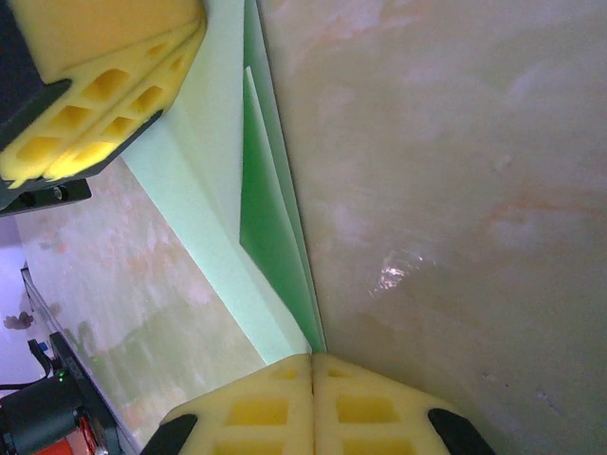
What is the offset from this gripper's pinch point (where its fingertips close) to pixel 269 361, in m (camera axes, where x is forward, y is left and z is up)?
(0.019, 0.013, -0.004)

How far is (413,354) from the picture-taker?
73 mm

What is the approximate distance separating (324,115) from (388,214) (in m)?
0.024

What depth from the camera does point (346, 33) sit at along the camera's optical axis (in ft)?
0.219

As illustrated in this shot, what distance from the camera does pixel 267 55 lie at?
0.270ft

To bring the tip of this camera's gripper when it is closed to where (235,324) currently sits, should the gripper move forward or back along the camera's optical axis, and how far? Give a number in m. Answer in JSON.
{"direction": "forward", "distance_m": 0.028}

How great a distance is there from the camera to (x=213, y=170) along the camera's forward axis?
0.355 ft

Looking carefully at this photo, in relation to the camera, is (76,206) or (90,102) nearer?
(90,102)

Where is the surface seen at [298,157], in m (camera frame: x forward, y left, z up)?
(0.083, 0.002, 0.016)

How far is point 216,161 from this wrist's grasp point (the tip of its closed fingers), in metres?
0.063

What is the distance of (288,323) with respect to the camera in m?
0.099

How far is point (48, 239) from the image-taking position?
1.137 feet

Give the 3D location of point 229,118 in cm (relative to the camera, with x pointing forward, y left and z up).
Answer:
(9.7, 2.0, 2.9)

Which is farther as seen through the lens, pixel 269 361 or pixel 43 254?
pixel 43 254

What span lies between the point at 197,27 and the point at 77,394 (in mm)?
411

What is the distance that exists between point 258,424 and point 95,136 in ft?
0.272

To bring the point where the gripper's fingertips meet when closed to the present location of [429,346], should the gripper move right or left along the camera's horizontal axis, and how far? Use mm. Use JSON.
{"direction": "right", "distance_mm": 22}

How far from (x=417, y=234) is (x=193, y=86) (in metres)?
0.078

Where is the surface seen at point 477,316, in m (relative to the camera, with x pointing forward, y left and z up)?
(0.061, -0.029, -0.015)

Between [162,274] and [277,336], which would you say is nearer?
[277,336]

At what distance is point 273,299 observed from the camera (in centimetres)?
10.2

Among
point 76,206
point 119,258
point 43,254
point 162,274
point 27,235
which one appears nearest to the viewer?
point 162,274

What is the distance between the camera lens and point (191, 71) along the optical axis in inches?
4.11

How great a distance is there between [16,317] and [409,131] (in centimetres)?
76.1

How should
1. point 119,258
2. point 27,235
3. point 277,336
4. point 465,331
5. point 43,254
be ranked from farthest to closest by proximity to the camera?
point 27,235
point 43,254
point 119,258
point 277,336
point 465,331

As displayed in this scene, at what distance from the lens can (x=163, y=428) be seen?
0.061m

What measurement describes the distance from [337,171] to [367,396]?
0.045 m
